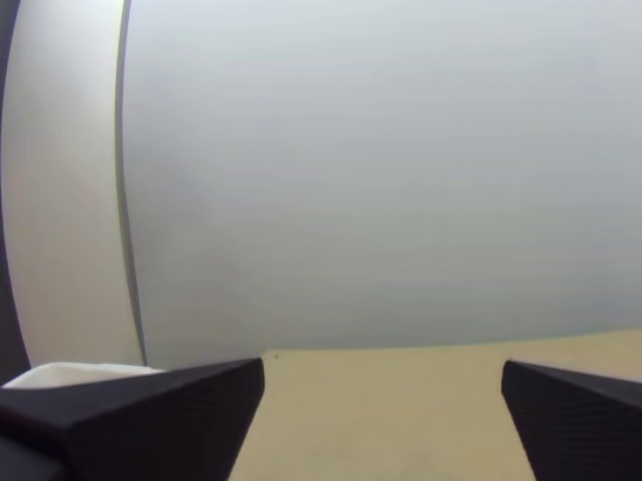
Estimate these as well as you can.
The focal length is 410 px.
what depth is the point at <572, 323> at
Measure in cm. Around 61.0 cm.
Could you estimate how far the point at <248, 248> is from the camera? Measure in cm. Around 73.7 cm.
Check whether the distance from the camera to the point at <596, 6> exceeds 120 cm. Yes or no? No.
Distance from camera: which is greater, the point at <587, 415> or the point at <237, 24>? The point at <237, 24>.
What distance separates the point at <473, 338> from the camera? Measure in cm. Around 65.7 cm.
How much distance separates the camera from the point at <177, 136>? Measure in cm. Around 74.8 cm.
